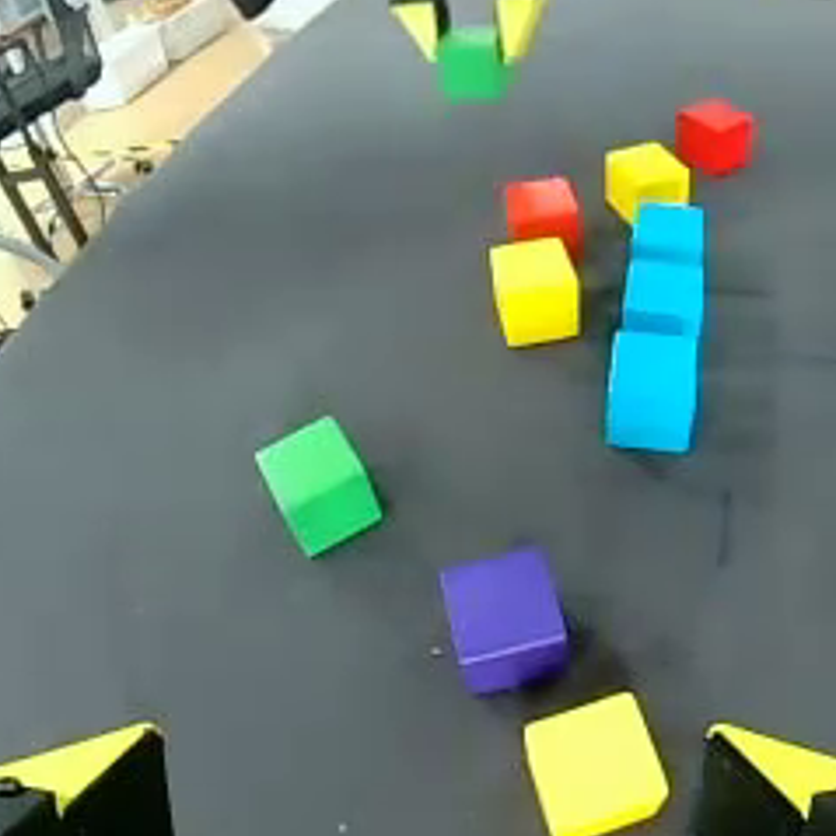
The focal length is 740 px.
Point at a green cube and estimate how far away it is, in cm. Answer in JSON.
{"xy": [323, 494], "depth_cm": 23.5}
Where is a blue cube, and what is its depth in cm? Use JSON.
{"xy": [652, 365], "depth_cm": 24.6}
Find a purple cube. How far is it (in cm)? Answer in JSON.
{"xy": [501, 610], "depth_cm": 20.1}
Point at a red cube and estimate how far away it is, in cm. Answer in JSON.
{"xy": [711, 127], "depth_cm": 34.2}
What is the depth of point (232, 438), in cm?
29.3
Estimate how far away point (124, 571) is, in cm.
26.1
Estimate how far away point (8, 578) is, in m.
0.266
